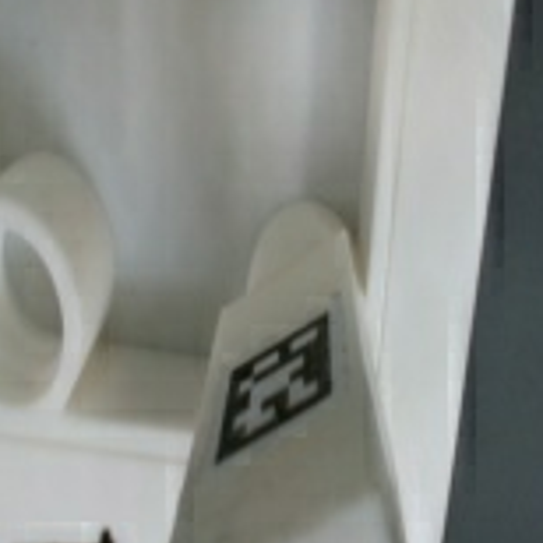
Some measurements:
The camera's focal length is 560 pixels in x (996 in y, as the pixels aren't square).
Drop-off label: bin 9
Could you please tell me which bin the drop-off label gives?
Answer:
The drop-off label gives bin 9.
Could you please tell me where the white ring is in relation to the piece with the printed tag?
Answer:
The white ring is to the left of the tagged piece.
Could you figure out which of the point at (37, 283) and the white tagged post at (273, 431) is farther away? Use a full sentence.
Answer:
Comparing the point at (37, 283) with the white tagged post at (273, 431), the object at greater depth is the point at (37, 283).
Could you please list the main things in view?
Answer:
White ring, tagged white piece, white frame, dark area
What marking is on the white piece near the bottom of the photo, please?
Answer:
A black-and-white square-patterned tag
